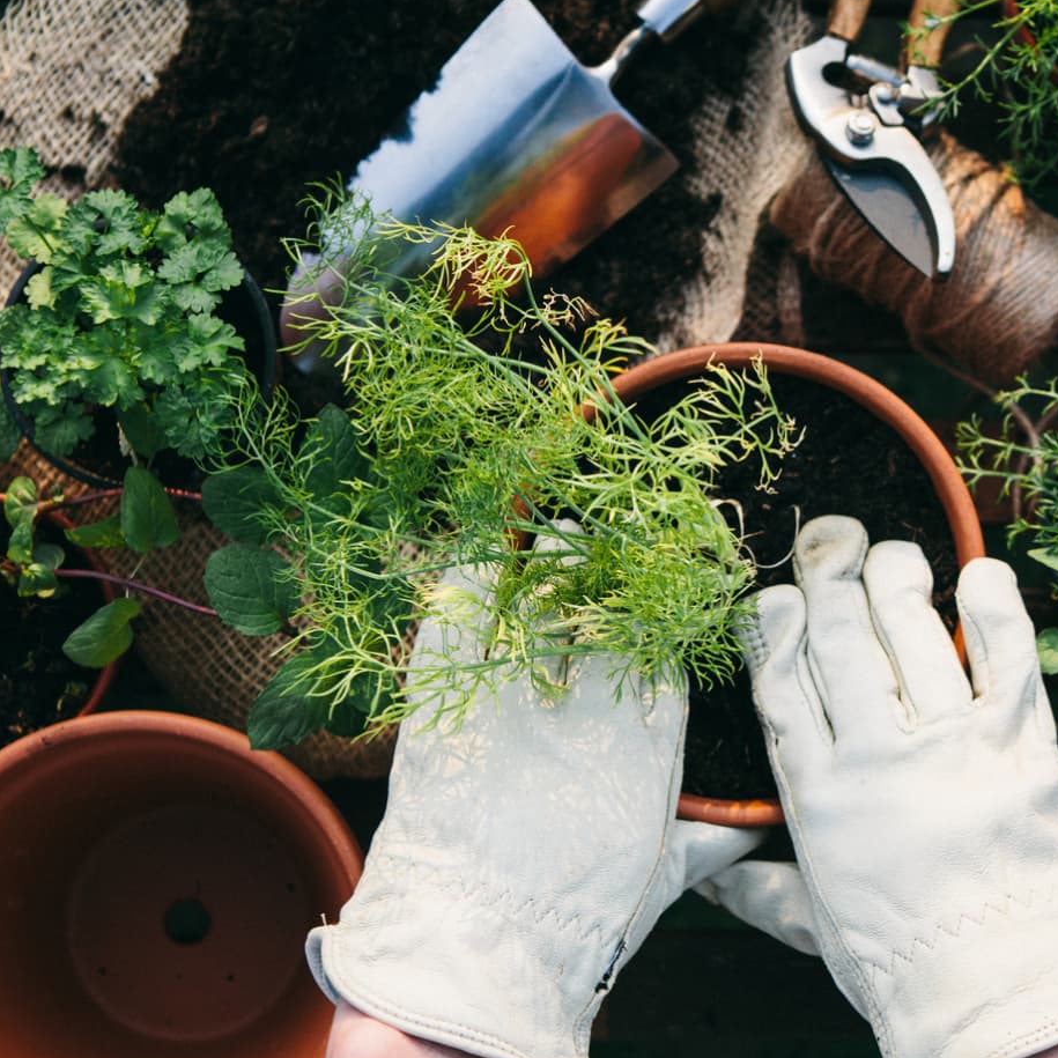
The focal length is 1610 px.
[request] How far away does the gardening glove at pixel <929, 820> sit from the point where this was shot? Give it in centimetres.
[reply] I'd say 62.4 cm.
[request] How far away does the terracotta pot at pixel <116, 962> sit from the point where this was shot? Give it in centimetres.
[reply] I'd say 74.7 cm.
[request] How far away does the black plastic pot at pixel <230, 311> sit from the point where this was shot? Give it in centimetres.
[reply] I'd say 66.5 cm.
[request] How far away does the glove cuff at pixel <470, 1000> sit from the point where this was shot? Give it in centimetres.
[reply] I'd say 59.2 cm.
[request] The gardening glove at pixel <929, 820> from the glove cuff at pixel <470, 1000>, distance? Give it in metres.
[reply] I get 0.187 m.
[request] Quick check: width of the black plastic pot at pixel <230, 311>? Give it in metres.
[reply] roughly 0.113 m
